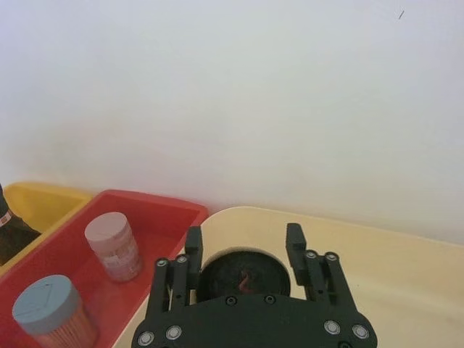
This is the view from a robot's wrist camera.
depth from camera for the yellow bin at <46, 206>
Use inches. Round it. 18
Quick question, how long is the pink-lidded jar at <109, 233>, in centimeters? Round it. 9
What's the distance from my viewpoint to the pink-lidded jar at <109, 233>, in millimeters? 331
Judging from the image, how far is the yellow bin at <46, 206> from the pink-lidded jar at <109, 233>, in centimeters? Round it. 21
